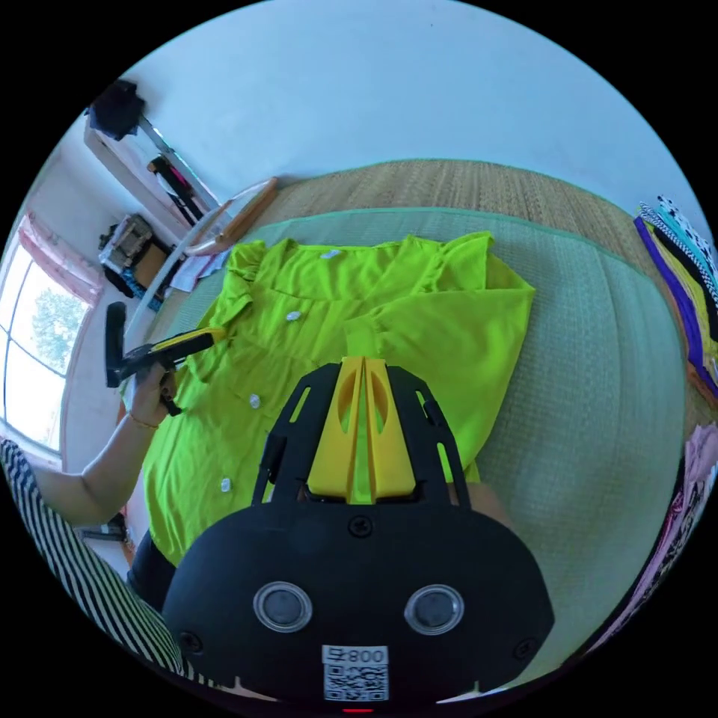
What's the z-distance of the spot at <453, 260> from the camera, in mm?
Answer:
Roughly 261 millimetres from the viewpoint.
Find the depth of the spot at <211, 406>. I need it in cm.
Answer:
38.5 centimetres or so.
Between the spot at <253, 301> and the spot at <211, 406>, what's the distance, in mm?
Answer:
It comes to 256 millimetres.
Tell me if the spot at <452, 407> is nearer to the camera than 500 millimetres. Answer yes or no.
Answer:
yes
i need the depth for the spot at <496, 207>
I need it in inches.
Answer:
12.7 inches from the camera.
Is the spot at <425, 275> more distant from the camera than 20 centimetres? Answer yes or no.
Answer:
yes
